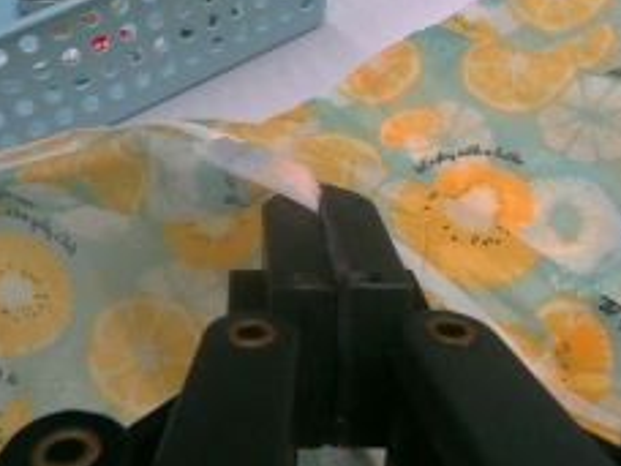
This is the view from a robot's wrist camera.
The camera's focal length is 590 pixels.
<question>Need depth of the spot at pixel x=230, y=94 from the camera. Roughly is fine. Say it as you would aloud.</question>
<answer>three hundred twenty-five millimetres</answer>
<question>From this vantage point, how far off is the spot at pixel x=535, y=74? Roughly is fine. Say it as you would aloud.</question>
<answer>two hundred ninety millimetres</answer>
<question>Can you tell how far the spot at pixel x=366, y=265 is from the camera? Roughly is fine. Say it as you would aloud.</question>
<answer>eighty-six millimetres</answer>
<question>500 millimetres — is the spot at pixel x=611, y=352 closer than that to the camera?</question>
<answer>yes</answer>
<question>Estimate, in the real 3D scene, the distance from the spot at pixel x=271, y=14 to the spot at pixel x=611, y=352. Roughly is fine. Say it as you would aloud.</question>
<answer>two hundred twenty-nine millimetres</answer>
